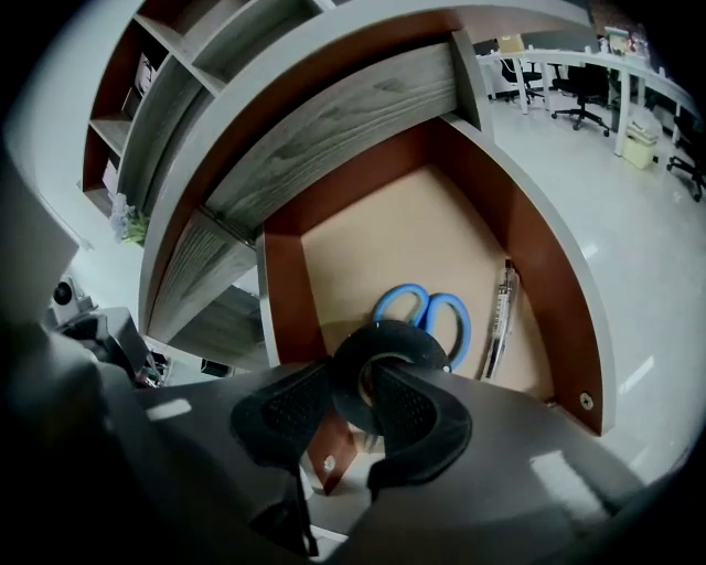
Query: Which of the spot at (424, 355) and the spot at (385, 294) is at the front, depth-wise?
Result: The spot at (424, 355) sits closer.
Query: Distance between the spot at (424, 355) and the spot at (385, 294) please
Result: Approximately 56mm.
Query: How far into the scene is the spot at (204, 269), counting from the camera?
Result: It's about 141mm away.
